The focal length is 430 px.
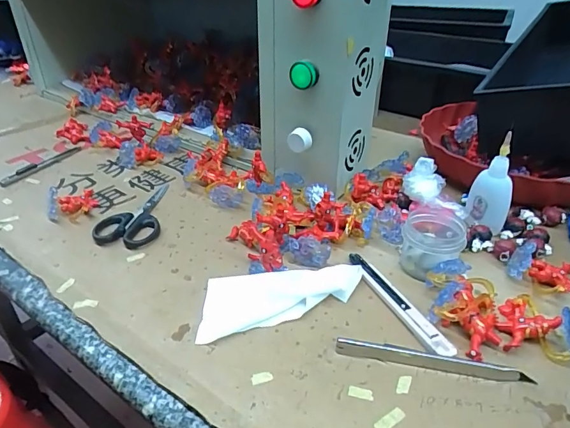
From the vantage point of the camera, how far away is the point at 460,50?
1.012 metres

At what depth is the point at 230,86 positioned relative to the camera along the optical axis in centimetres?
68.6

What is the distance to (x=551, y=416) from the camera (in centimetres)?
27.8

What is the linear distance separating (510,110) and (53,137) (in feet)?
2.154

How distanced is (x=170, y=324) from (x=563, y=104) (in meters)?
0.448

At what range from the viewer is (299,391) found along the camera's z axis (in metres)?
0.290

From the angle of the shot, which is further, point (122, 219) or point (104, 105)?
point (104, 105)

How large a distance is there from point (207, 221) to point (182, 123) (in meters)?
0.266

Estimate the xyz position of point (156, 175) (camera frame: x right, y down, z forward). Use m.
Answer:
(-0.174, -0.051, 0.571)

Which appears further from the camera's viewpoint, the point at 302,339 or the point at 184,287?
the point at 184,287

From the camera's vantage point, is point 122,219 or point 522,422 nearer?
point 522,422

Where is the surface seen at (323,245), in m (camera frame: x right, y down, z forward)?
(0.036, 0.029, 0.392)

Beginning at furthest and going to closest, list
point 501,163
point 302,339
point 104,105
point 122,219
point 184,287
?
1. point 104,105
2. point 122,219
3. point 501,163
4. point 184,287
5. point 302,339

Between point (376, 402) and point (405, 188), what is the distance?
24.8 cm

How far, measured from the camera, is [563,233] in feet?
1.499

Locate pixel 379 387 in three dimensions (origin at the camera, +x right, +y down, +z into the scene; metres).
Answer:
(0.065, 0.119, 0.294)

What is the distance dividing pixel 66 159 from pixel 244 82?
293mm

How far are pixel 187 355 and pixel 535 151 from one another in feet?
1.454

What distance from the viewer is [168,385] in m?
0.297

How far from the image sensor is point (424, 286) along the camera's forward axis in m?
0.385

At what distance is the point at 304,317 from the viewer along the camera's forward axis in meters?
0.346

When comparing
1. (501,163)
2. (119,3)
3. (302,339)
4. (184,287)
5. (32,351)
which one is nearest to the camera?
(302,339)

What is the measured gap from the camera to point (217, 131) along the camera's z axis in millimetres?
624
